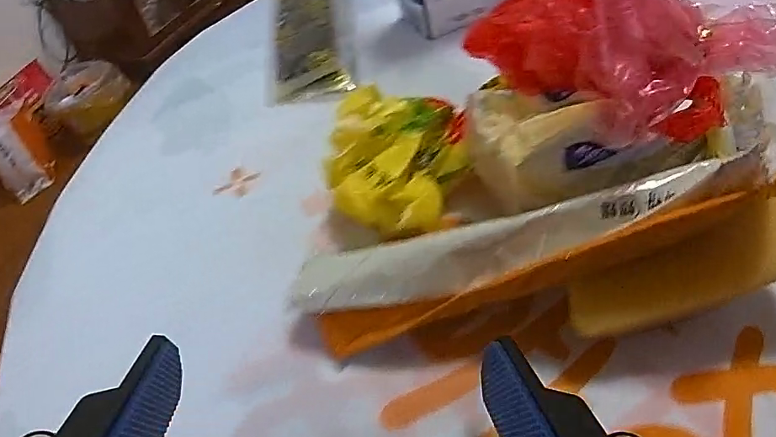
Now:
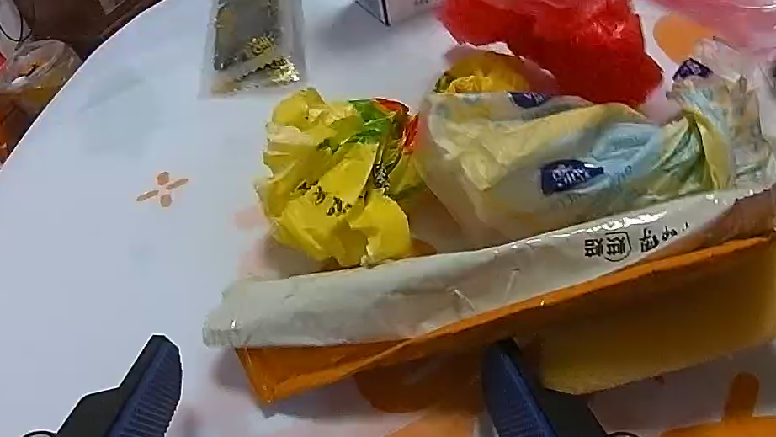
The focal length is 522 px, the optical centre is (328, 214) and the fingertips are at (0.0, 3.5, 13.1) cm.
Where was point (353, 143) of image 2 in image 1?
[403, 132]
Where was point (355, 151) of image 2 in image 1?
[404, 138]
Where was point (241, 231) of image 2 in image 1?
[309, 216]
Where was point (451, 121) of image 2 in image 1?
[492, 113]
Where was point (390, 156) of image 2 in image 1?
[433, 145]
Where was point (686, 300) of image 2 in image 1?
[691, 251]
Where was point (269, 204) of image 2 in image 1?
[331, 177]
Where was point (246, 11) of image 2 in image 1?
[304, 28]
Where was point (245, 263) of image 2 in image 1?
[314, 242]
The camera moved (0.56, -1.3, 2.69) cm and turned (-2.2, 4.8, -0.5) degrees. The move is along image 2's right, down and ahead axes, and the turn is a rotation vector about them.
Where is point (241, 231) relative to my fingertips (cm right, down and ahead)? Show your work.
Match in image 1: (309, 216)
Lens distortion: small
With the camera's turn undone = (309, 216) rotated by (2.2, -4.8, 0.5) degrees = (265, 196)
Parallax in y = 196 - 231 = -35 px
Pixels from centre = 196 - 214 = -18 px
Depth = (focal length * move down - pixels from centre * move ahead) / parallax = (522 * (-1.3) - (-18) * 2.69) / (-35) = (-678.6 - (-48.42)) / (-35) = -630.18 / (-35) = 18.0 cm
Right of the camera = (x - centre x) * depth / focal length = (241 - 328) * 18.0 / 522 = -3.0 cm
Down from the camera = (y - centre y) * depth / focal length = (231 - 214) * 18.0 / 522 = 0.6 cm
From the fingertips = (right, down, depth) - fingertips = (-3.0, 0.6, 18.0) - (0.0, 3.5, 13.1) = (-3.0, -2.9, 4.9) cm
Would closing now pinch that exact spot? no
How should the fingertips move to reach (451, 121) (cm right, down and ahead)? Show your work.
Match in image 1: (492, 113)
Lens distortion: too large to triangulate
Depth by eye ~ 13.6 cm
Right of the camera = (x - centre x) * depth / focal length = (451 - 328) * 13.6 / 522 = 3.2 cm
Down from the camera = (y - centre y) * depth / focal length = (121 - 214) * 13.6 / 522 = -2.4 cm
From the fingertips = (right, down, depth) - fingertips = (3.2, -2.4, 13.6) - (0.0, 3.5, 13.1) = (3.2, -5.9, 0.5) cm
Would closing now pinch that exact spot? no
